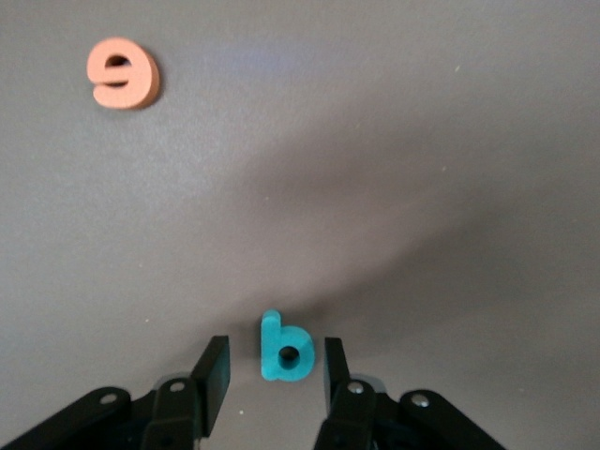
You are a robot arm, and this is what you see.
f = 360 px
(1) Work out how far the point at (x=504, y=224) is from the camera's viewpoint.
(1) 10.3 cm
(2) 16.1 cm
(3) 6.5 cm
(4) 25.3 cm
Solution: 2
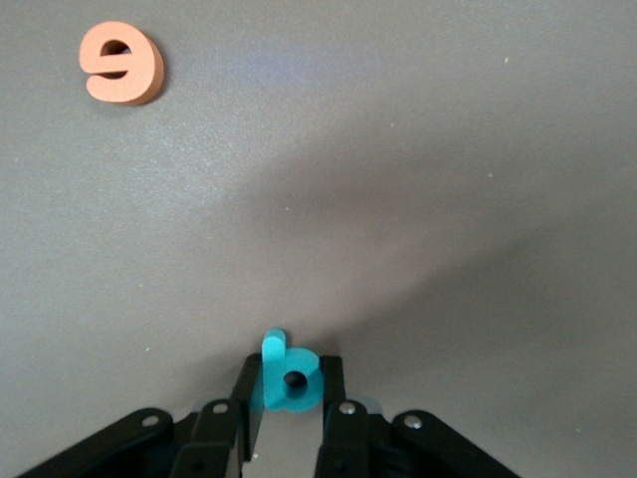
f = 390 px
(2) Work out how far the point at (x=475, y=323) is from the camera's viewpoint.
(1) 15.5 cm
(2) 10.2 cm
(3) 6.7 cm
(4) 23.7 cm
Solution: 1
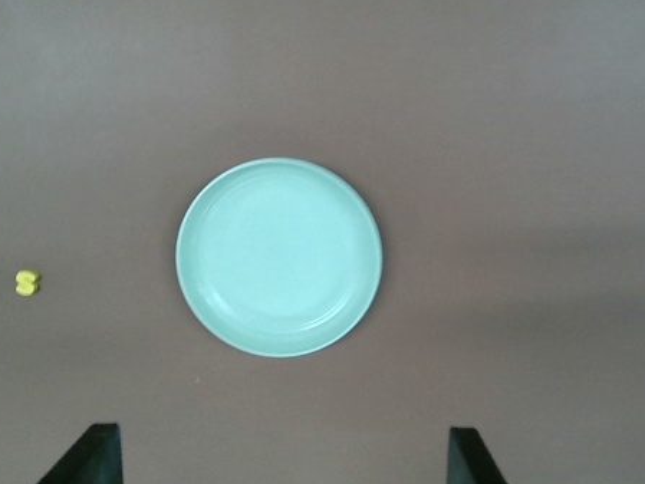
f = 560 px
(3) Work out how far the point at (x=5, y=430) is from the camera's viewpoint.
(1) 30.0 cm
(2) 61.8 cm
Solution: 2
